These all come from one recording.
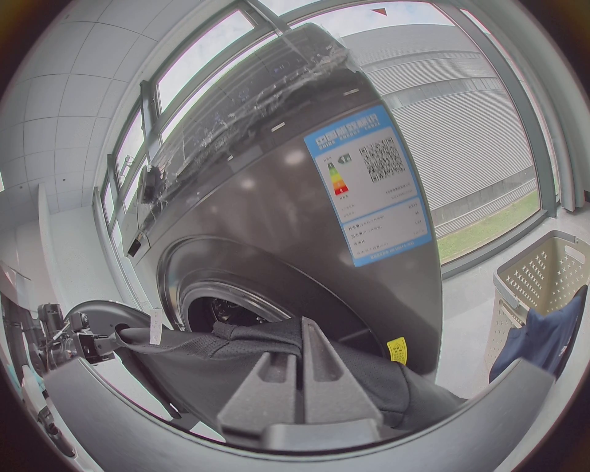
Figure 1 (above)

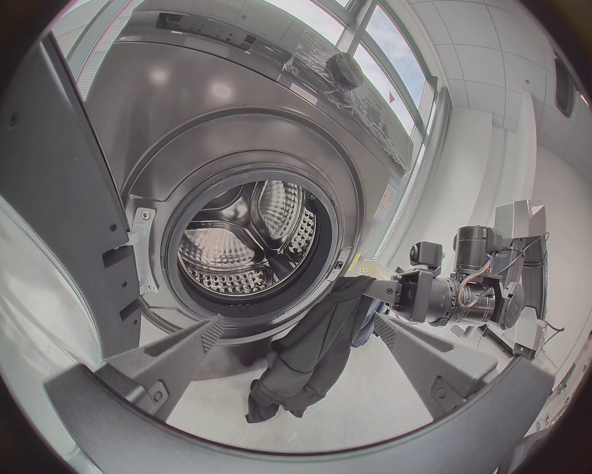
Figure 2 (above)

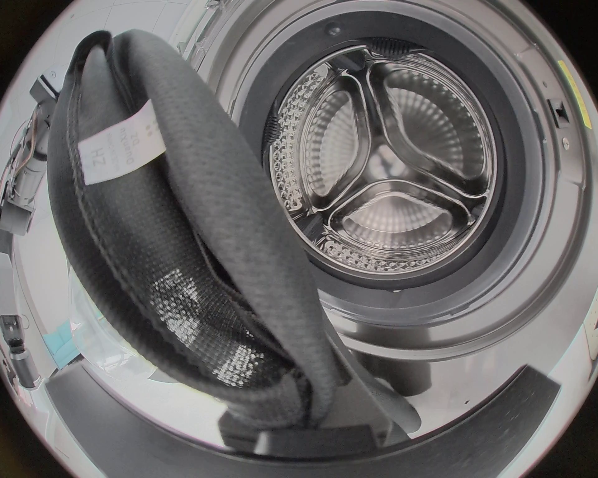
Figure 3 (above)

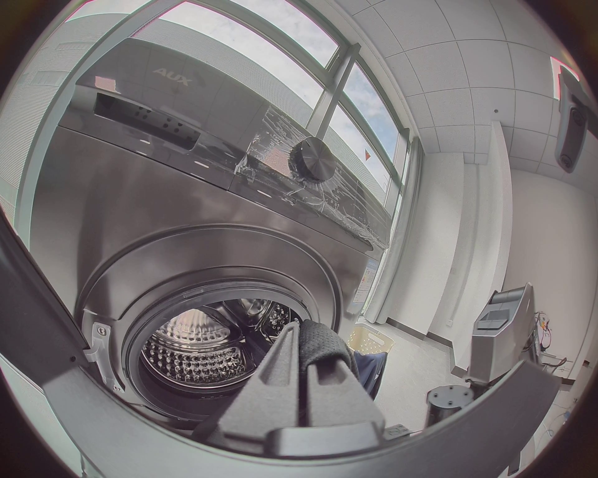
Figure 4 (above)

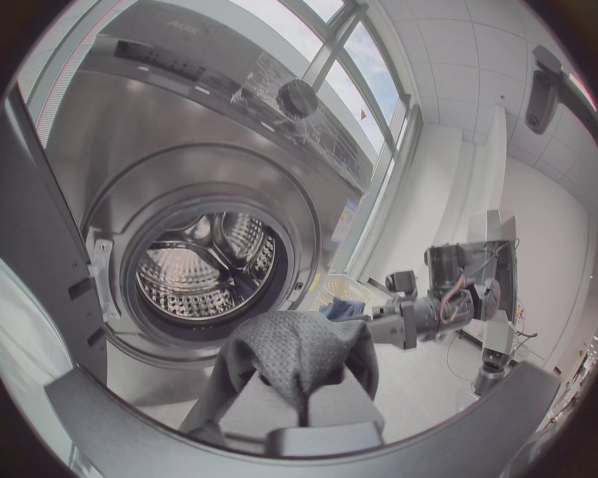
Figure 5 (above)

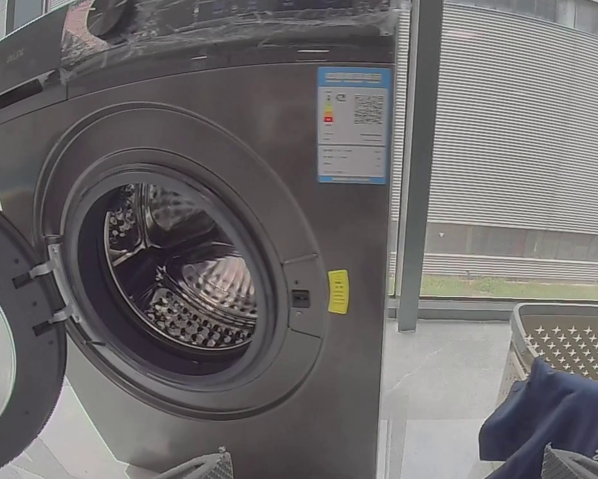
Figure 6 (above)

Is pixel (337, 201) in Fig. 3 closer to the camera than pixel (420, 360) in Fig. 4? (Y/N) Y
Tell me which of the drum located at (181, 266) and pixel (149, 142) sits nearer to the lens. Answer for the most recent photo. Pixel (149, 142)
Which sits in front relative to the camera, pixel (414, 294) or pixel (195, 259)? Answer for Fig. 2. Pixel (414, 294)
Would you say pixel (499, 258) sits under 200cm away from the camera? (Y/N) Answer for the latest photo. Y
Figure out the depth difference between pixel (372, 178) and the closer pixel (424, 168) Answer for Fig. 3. 7.9cm
